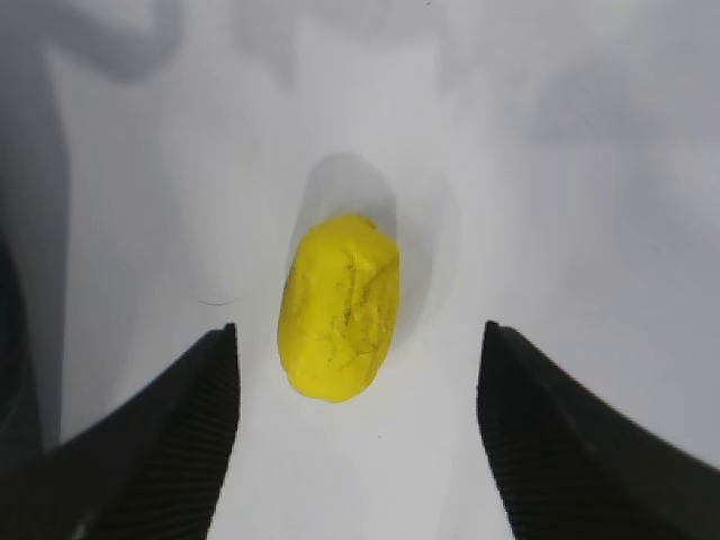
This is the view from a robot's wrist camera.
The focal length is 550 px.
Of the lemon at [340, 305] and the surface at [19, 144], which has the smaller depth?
The lemon at [340, 305].
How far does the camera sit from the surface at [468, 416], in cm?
23.4 centimetres.
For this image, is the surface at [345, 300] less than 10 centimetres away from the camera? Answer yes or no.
No.
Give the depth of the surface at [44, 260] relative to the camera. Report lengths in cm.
23.7 centimetres.
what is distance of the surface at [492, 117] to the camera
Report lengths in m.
0.230 metres.
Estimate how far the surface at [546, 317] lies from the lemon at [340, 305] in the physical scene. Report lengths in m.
0.094 metres.
